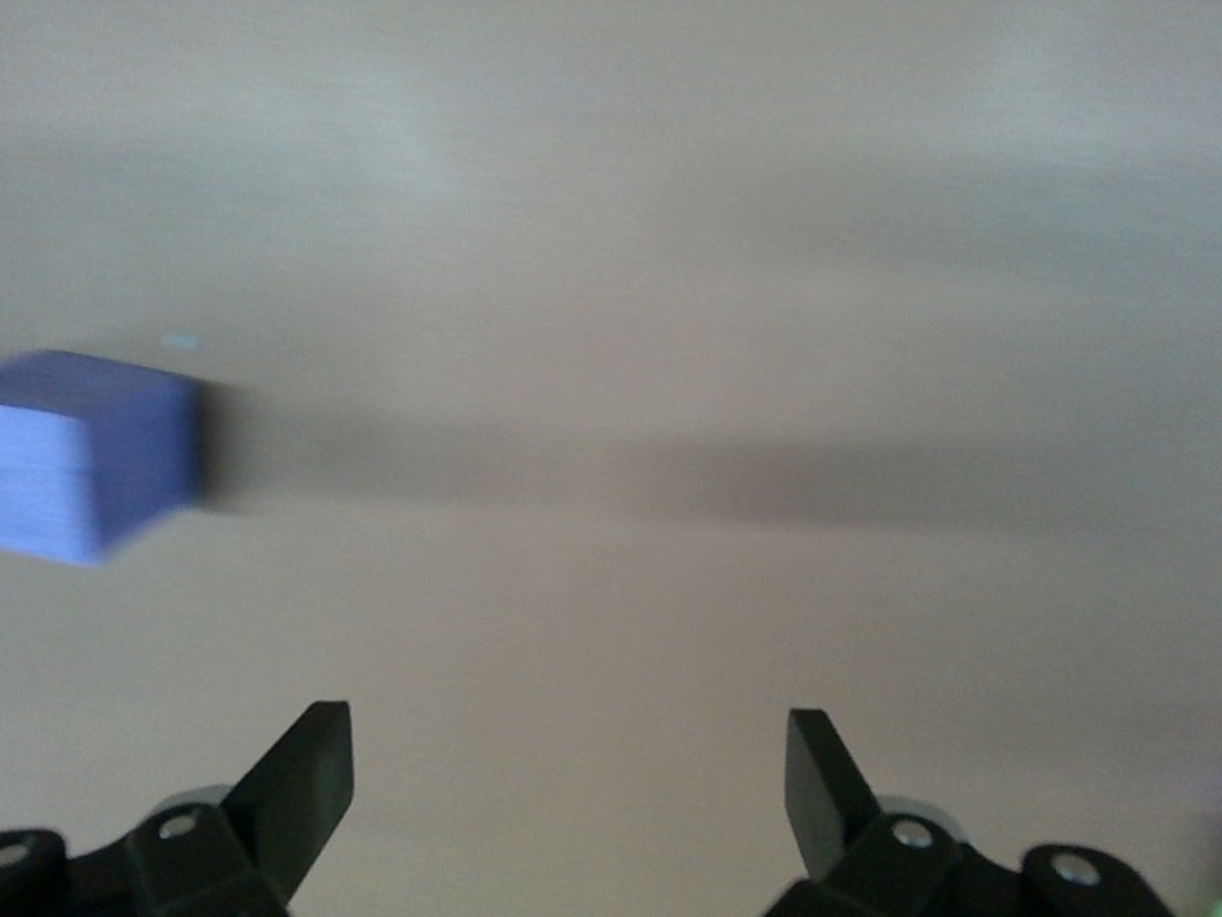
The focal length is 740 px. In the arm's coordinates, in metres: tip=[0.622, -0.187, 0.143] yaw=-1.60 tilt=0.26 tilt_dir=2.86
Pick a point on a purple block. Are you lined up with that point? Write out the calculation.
Purple block: pixel (100, 449)
Spot straight below the gripper: (615, 495)
Gap right in the image ~ -0.181 m
Gap up in the image ~ 0.035 m
Image right, in the arm's axes = (cos(yaw), sin(yaw)) = (cos(-1.60), sin(-1.60)) = (-0.029, -1.000)
Image up, in the arm's axes = (-sin(yaw), cos(yaw)) = (1.000, -0.029)
Move = gap right * image right + gap up * image up = -0.181 * (-0.029, -1.000) + 0.035 * (1.000, -0.029) = (0.040, 0.180) m
Goal = tip + move = (0.622, -0.187) + (0.040, 0.180) = (0.662, -0.007) m
Length of the move = sqrt(0.040**2 + 0.180**2) = 0.184 m
Lined up (within 0.02 m)? 0.184 >= 0.02, so no
